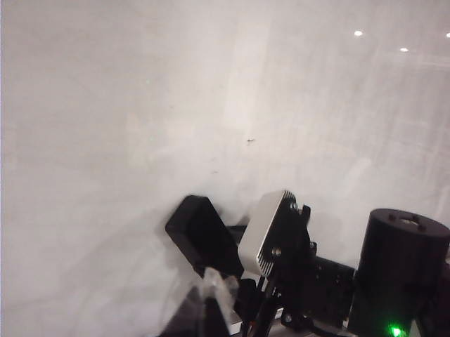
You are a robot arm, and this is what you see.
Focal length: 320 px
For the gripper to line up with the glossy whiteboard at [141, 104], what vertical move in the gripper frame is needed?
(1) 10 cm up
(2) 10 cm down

1

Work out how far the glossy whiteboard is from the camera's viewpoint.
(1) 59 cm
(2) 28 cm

2

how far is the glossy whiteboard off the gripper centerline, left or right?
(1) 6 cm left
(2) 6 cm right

1

